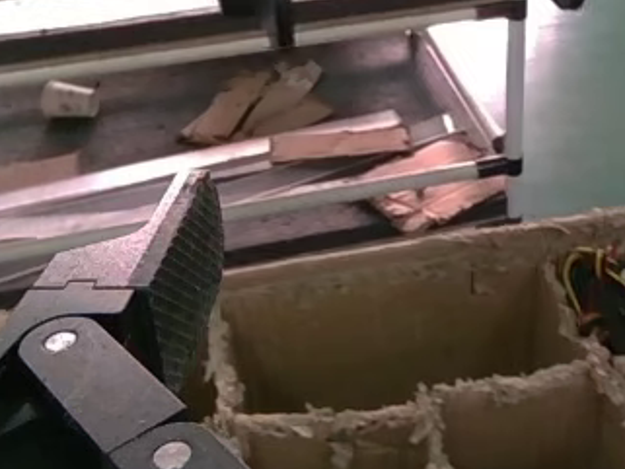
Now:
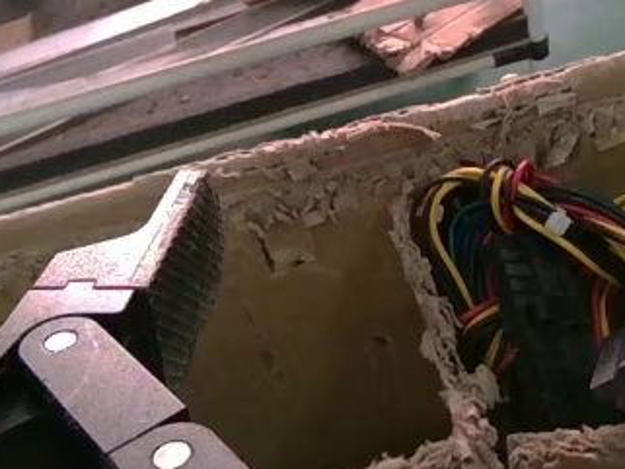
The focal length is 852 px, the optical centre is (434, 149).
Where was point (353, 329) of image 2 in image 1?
[502, 338]
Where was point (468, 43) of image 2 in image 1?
[460, 214]
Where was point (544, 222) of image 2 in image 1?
[620, 276]
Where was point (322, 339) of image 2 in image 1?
[484, 342]
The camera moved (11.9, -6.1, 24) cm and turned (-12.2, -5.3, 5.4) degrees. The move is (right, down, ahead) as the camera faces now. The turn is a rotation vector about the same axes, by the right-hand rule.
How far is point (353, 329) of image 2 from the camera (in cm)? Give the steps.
In image 1: (502, 338)
Lens distortion: small
Corrected for the turn = (502, 338) rotated by (12.2, 5.3, -5.4) degrees = (589, 144)
Disparity in x = 589 − 353 = 236 px
Pixels from centre = 589 − 434 = 155 px
Depth = (focal length × move right − pixels from centre × move ahead) ÷ disparity = (852 × 11.9 − 155 × 24) ÷ 236 = (10138.8 − 3720) ÷ 236 = 6418.8 ÷ 236 = 27.2 cm
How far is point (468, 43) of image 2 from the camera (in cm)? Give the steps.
In image 1: (460, 214)
Lens distortion: small
Corrected for the turn = (460, 214) rotated by (12.2, 5.3, -5.4) degrees = (537, 25)
Disparity in x = 537 − 468 = 69 px
Pixels from centre = 537 − 434 = 103 px
Depth = (focal length × move right − pixels from centre × move ahead) ÷ disparity = (852 × 11.9 − 103 × 24) ÷ 69 = (10138.8 − 2472) ÷ 69 = 7666.8 ÷ 69 = 111.1 cm
